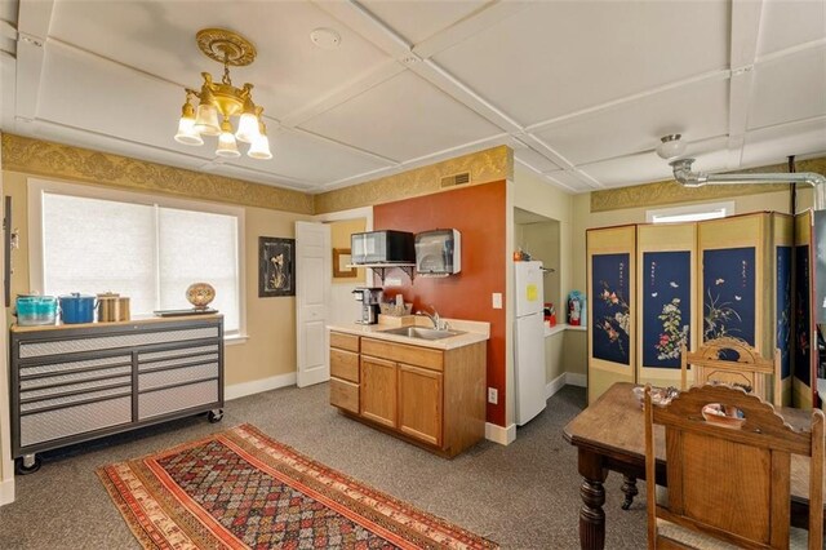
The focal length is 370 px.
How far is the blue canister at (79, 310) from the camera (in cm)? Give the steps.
Edge pixels: (59, 308), (95, 308)
True size ~ 30.0 cm
Size in pixels = 95 - 59 = 36 px
Distance from the camera = focal length * true size / size in pixels = 370 * 30.0 / 36 = 308.3 cm
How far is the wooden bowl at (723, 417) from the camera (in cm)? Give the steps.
Edge pixels: (701, 409), (745, 420)
True size ~ 20.5 cm
Size in pixels = sqrt((745 - 701)**2 + (420 - 409)**2) = 45 px
Distance from the camera = focal length * true size / size in pixels = 370 * 20.5 / 45 = 168.6 cm
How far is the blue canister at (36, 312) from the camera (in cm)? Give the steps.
Edge pixels: (15, 309), (57, 309)
True size ~ 33.4 cm
Size in pixels = 57 - 15 = 42 px
Distance from the camera = focal length * true size / size in pixels = 370 * 33.4 / 42 = 294.2 cm
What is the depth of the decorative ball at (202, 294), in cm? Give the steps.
Edge pixels: (185, 295), (215, 295)
True size ~ 31.9 cm
Size in pixels = 215 - 185 = 30 px
Distance from the camera = focal length * true size / size in pixels = 370 * 31.9 / 30 = 393.4 cm
